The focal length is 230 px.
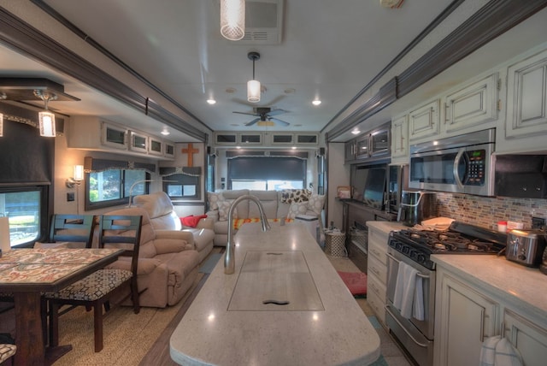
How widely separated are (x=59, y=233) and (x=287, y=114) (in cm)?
354

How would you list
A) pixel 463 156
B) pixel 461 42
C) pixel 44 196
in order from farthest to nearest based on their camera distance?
pixel 44 196 → pixel 463 156 → pixel 461 42

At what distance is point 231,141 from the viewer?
5875 millimetres

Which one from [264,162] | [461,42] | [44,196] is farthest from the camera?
[264,162]

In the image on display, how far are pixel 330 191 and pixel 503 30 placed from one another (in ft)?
13.3

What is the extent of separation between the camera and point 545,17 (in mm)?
1068

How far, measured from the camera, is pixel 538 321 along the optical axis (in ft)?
3.29

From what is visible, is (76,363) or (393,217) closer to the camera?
(76,363)

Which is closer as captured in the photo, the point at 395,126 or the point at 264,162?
the point at 395,126

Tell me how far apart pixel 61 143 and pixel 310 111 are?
11.5 ft

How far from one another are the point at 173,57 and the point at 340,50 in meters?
1.56

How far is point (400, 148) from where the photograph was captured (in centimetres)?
261

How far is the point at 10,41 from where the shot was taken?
4.43ft

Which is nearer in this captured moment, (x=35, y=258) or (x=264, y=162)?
(x=35, y=258)

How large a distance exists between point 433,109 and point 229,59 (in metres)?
1.92

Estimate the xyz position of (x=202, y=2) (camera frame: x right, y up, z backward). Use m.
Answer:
(-0.47, 1.19, -1.55)

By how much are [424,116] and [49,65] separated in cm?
298

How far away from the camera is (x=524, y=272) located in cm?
132

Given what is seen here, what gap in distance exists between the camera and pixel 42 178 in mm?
2588

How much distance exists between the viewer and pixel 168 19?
67.1 inches

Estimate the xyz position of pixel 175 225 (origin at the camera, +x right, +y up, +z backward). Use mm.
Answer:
(-1657, -716, -3969)

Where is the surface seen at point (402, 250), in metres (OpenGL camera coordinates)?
(1.06, -0.56, -1.93)

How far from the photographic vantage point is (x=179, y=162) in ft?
17.5
